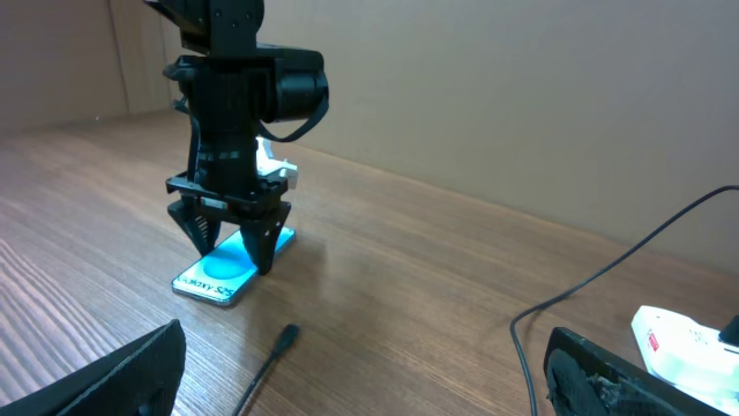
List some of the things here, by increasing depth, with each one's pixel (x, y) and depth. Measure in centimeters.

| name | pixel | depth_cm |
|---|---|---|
| white plastic object | [687, 355] | 30.2 |
| black cable | [290, 332] | 32.9 |
| white plastic object | [267, 165] | 40.1 |

